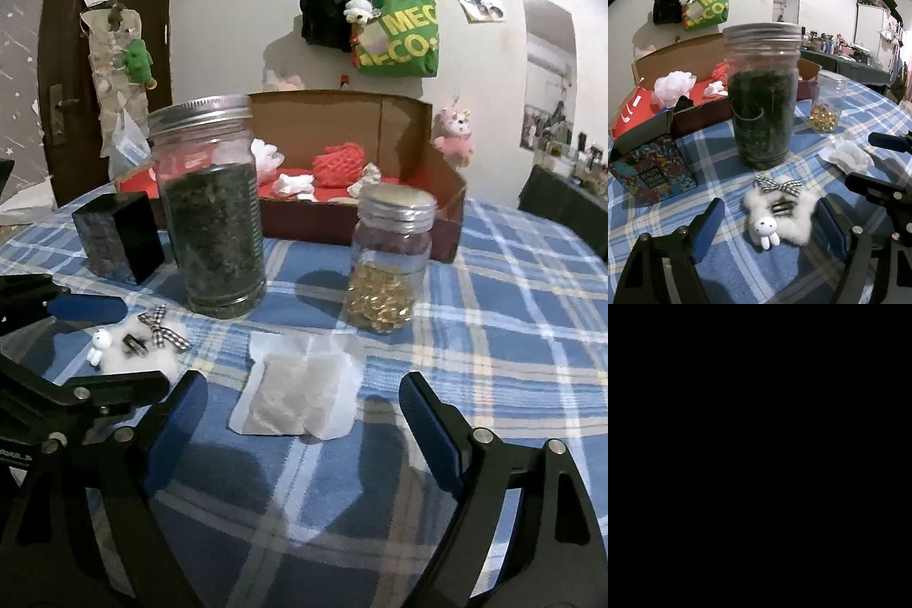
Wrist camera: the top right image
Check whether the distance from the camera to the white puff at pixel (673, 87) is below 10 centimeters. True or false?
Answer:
False.
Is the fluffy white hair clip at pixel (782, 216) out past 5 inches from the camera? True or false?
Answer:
False.
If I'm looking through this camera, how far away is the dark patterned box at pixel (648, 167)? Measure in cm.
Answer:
9.4 centimeters.
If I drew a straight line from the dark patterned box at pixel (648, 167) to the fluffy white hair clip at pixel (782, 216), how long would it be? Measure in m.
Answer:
0.111 meters.
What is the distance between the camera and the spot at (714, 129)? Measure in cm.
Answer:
19.4 centimeters.
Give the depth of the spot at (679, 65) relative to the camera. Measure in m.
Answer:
0.312 meters.
